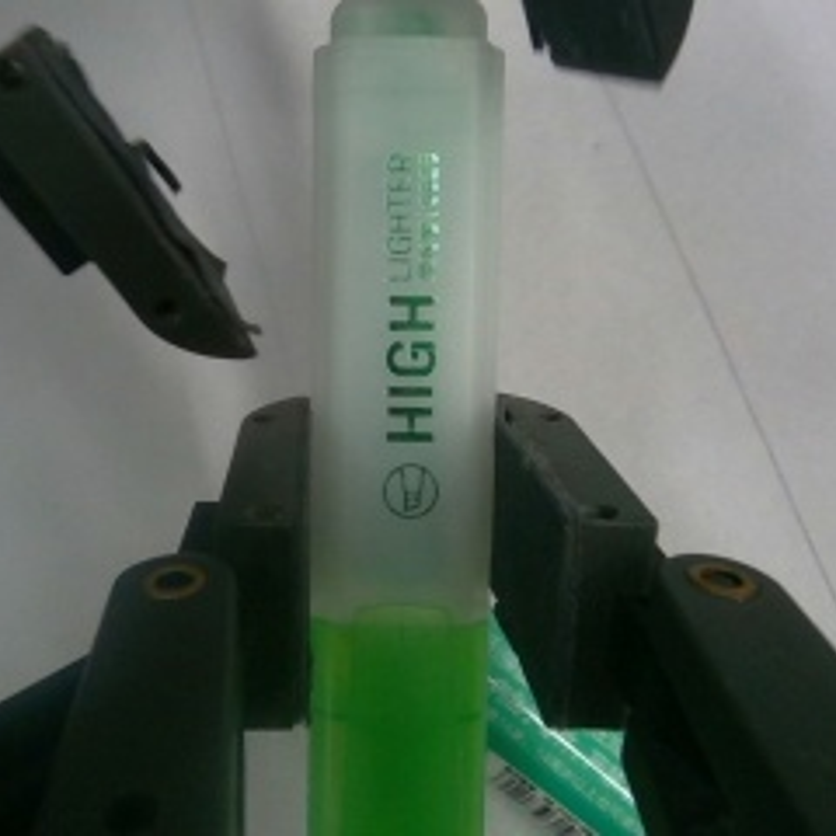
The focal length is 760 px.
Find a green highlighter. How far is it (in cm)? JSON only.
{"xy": [409, 64], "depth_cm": 7.8}
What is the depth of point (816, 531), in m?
0.151
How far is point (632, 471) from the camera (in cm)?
15.6
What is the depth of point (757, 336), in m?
0.162
